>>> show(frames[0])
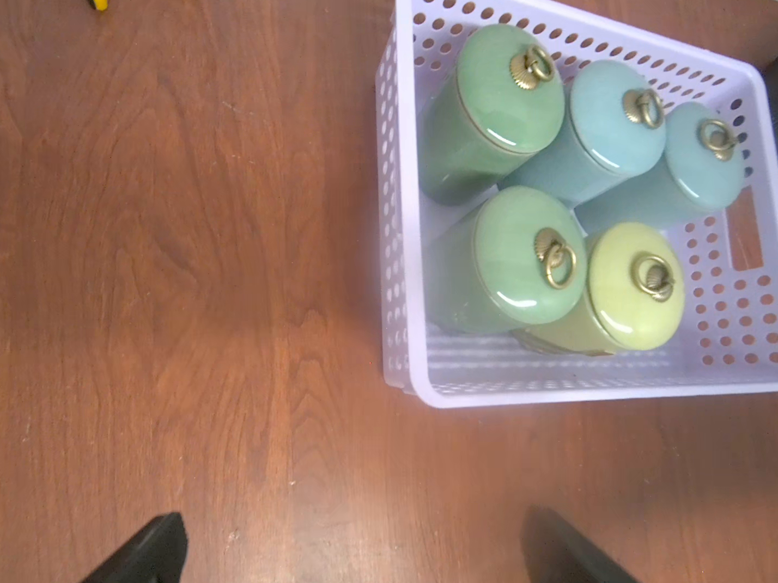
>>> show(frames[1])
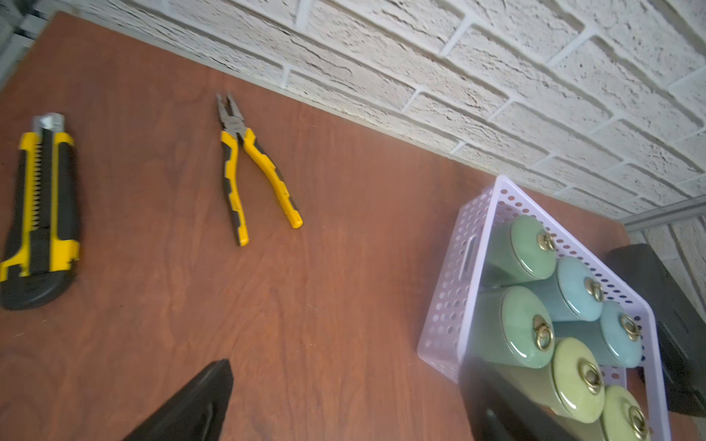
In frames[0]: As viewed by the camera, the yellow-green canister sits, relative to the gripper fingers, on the right.
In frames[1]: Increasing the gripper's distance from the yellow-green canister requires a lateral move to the left.
